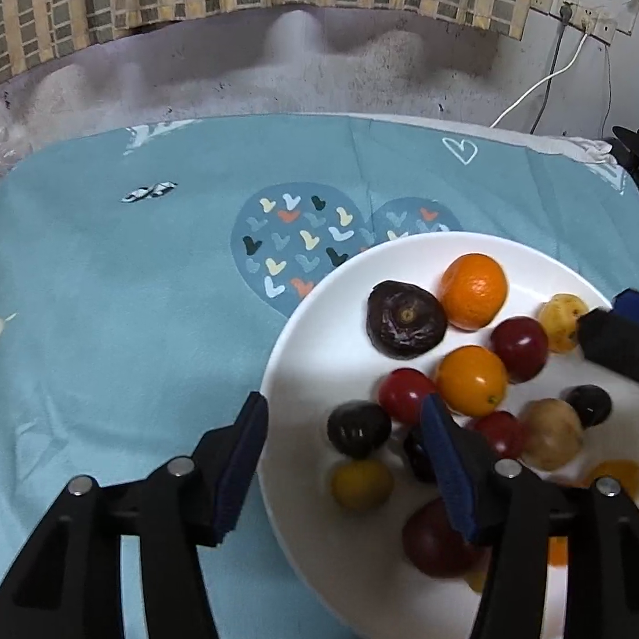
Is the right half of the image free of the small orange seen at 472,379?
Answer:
no
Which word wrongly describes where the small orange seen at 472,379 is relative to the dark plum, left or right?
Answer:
left
